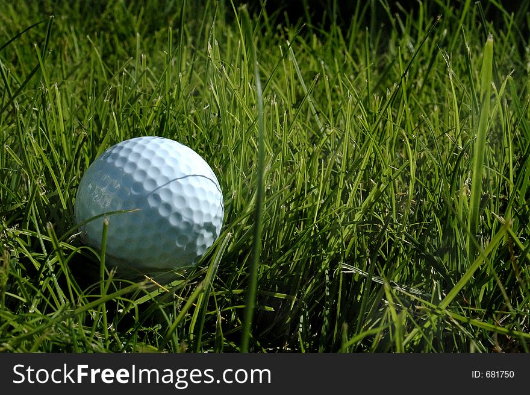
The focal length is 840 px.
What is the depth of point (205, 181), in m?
0.257
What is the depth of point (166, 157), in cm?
25.5
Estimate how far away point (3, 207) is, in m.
0.271
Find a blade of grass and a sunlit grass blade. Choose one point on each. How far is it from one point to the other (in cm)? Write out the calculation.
Blade of grass: at (259, 196), depth: about 18.9 cm
Sunlit grass blade: at (480, 146), depth: about 22.9 cm
Difference across the image: about 6.1 cm
Depth difference = 22.9 - 18.9 = 4.0 cm
Total distance = sqrt(difference across the image^2 + depth difference^2) = sqrt(6.1^2 + 4.0^2) = 7.3 cm
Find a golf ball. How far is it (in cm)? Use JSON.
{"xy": [150, 204], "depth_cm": 24.5}
